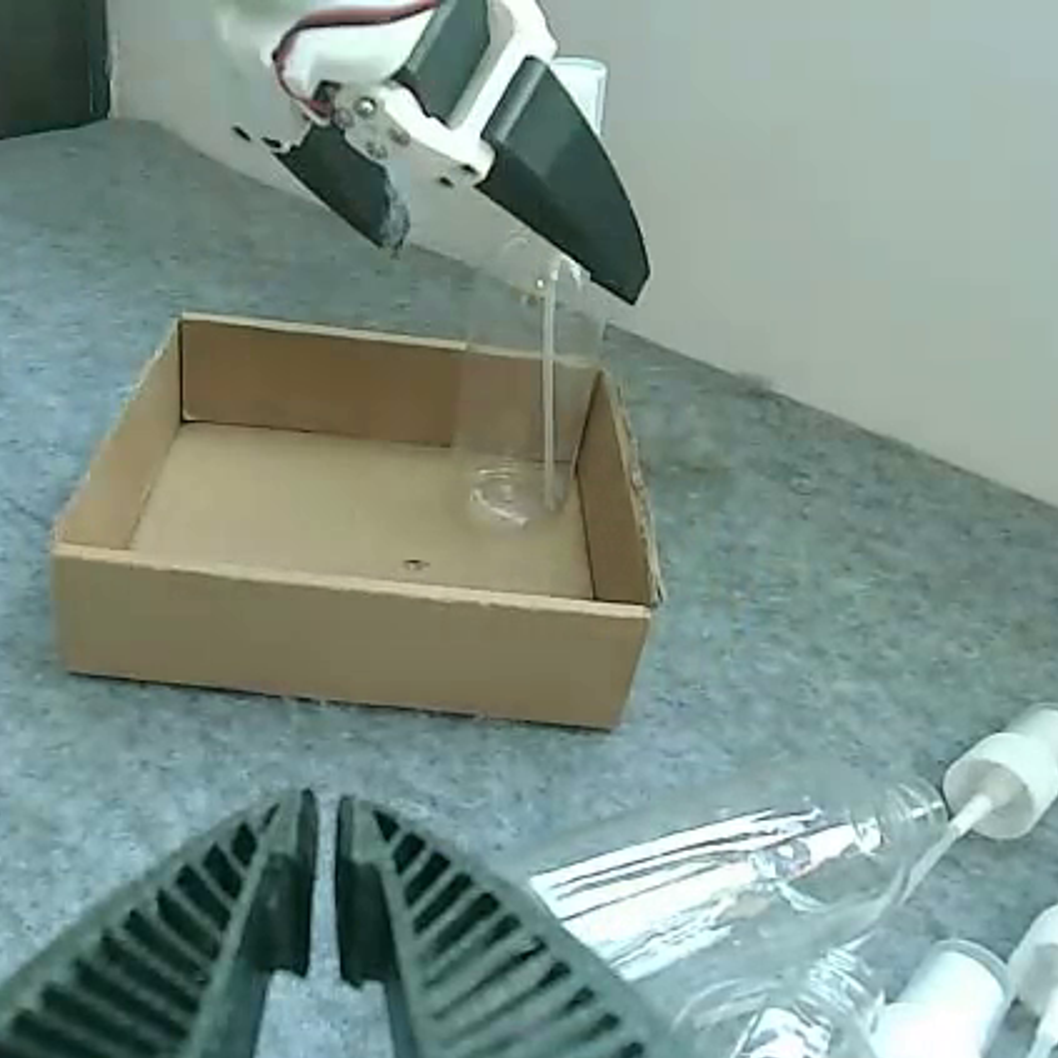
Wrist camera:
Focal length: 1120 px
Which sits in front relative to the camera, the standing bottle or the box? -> The box
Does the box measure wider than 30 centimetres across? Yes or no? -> No
